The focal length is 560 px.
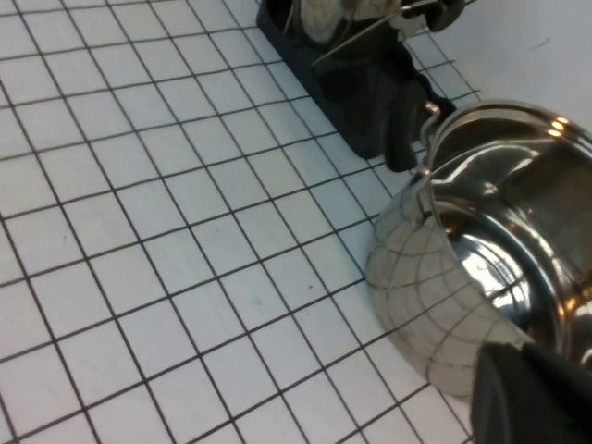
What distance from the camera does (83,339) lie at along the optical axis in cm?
35.6

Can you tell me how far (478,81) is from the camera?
68.4cm

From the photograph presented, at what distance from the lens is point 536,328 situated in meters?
0.466

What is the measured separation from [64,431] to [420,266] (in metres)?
0.240

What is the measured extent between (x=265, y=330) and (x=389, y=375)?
0.100 meters

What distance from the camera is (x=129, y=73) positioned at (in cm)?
47.1

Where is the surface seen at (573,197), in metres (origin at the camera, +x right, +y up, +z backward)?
(0.224, 0.029, -0.454)

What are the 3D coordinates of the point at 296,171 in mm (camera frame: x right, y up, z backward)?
(2, 54, -482)

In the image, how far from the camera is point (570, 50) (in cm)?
60.1

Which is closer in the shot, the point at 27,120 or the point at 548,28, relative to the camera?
the point at 27,120

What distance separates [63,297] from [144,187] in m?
0.103

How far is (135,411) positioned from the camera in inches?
13.59

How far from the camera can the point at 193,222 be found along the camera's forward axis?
1.390 feet

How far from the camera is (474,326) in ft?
1.152

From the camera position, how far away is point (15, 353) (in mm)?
340

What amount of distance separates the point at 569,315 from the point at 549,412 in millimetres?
418

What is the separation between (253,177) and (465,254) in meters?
0.194

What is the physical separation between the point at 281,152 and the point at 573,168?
0.772 feet

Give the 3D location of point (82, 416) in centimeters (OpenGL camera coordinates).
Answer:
(-12.5, -10.8, -33.4)

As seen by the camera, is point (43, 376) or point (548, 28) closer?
point (43, 376)

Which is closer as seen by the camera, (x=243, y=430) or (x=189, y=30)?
(x=243, y=430)
